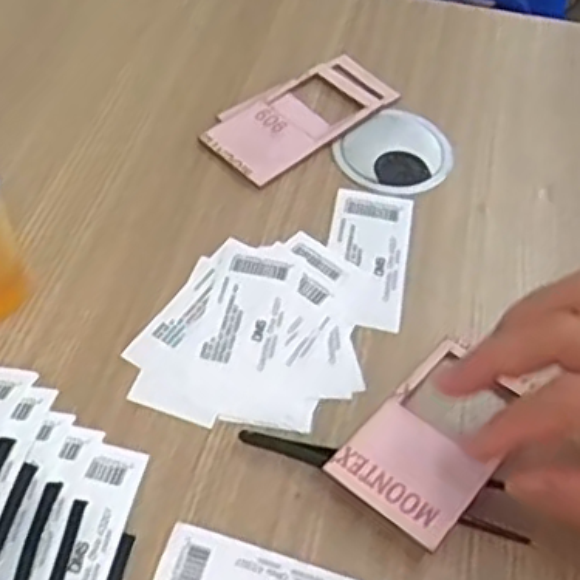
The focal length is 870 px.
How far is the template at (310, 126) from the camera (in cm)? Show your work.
Endpoints: (223, 161), (365, 69)
Real span: about 9.7 cm
Span in the image = sqrt((365 - 223)^2 + (161 - 69)^2) = 169 px
Depth = focal length * real span / span in the image = 870 * 9.7 / 169 = 49.9 cm
